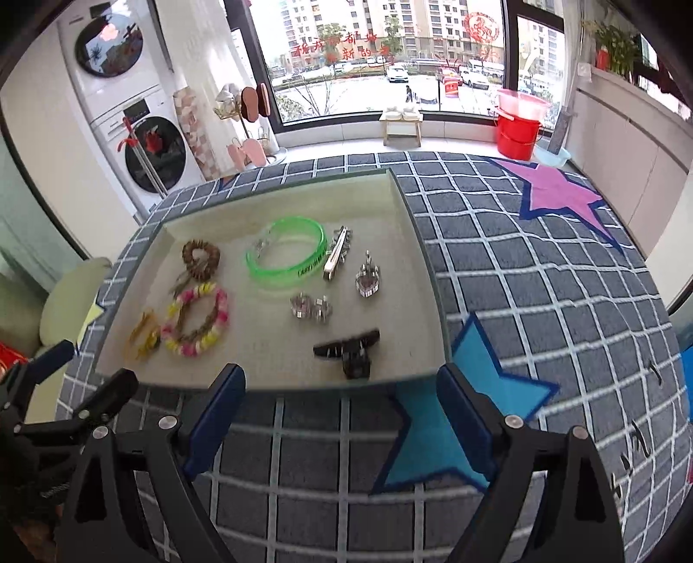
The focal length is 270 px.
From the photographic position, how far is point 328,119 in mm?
1620

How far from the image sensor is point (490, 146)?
1449 mm

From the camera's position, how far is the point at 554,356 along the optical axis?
14.2 cm

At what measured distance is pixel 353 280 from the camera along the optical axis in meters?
0.210

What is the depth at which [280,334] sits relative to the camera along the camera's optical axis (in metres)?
0.191

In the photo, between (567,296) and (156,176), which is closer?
(567,296)

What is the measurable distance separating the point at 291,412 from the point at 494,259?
0.663ft

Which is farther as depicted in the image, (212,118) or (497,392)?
(212,118)

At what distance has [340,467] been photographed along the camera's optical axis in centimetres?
13.3

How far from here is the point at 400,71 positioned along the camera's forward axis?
1.295 m

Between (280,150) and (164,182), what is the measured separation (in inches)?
35.54

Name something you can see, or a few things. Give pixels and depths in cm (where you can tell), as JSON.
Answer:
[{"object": "shallow beige tray", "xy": [416, 225], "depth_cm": 19.0}, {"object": "silver bar hair clip", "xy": [337, 253], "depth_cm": 21.8}, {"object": "silver linked charm", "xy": [311, 306], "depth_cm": 20.0}, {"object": "grey grid-patterned table", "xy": [542, 303], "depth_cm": 16.8}, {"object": "translucent green plastic bangle", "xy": [286, 256]}, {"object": "silver heart pendant", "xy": [367, 279], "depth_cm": 20.4}]

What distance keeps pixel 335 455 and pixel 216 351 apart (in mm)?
119

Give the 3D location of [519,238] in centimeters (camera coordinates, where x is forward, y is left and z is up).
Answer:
(20.8, -17.2, 5.4)

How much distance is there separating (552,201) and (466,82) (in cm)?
179.3

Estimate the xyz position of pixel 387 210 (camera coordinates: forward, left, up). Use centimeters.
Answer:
(25.7, -4.9, 8.6)

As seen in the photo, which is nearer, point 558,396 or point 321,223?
point 558,396

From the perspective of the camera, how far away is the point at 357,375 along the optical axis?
15.4cm
